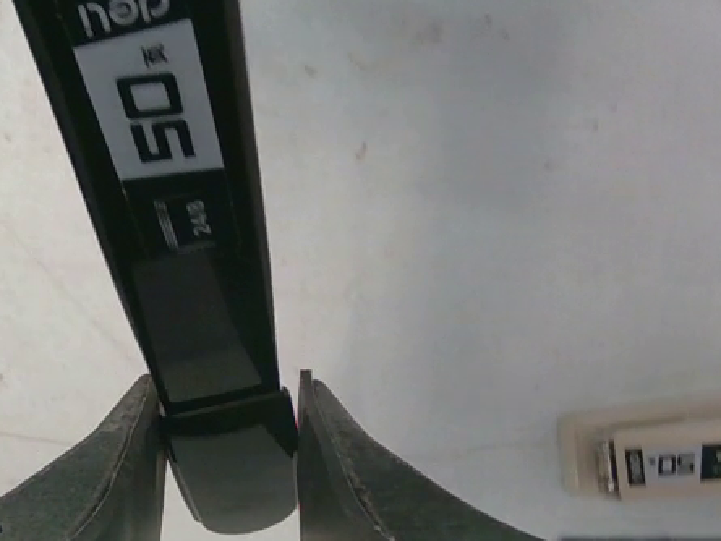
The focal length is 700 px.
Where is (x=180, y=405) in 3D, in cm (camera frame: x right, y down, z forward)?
(-3.0, 2.2, 11.2)

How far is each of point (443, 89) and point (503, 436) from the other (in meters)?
0.139

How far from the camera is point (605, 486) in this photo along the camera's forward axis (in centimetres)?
26.6

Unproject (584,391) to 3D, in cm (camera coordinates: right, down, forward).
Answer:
(8.8, 4.9, 29.6)

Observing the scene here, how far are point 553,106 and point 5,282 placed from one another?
227 mm

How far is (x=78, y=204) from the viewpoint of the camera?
0.825 ft

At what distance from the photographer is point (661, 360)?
0.306m

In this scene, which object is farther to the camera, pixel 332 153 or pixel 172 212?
pixel 332 153

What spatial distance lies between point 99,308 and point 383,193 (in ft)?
0.388

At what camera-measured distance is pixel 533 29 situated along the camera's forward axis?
303 mm

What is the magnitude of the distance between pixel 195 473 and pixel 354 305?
0.508 ft

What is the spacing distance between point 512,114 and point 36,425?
0.222 meters

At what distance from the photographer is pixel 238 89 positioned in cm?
8.2

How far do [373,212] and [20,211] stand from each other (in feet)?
0.444

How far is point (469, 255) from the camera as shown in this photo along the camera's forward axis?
0.289 m

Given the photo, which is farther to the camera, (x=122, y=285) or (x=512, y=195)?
(x=512, y=195)

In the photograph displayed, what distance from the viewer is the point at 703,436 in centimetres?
26.3

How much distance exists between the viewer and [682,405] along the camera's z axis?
30.5 centimetres

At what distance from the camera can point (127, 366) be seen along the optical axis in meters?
0.251

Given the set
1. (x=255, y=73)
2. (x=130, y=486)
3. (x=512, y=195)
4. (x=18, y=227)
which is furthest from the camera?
(x=512, y=195)

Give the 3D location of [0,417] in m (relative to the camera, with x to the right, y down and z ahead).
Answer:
(-0.133, 0.054, 0.238)

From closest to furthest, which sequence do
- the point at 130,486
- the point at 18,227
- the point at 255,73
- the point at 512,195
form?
the point at 130,486, the point at 18,227, the point at 255,73, the point at 512,195

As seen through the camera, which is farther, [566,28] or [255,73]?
[566,28]
